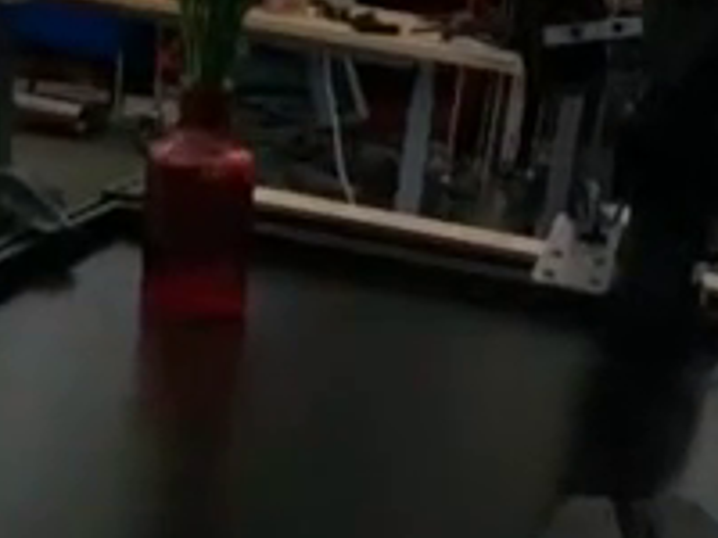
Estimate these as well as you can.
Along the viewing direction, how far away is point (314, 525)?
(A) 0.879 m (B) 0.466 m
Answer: (B)
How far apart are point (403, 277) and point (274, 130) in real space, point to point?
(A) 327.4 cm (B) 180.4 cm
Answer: (A)
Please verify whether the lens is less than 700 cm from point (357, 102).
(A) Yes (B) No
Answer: (A)
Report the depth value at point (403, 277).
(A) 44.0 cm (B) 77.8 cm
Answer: (B)
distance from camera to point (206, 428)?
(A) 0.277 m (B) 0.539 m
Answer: (B)
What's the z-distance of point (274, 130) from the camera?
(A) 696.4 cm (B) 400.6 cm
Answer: (B)
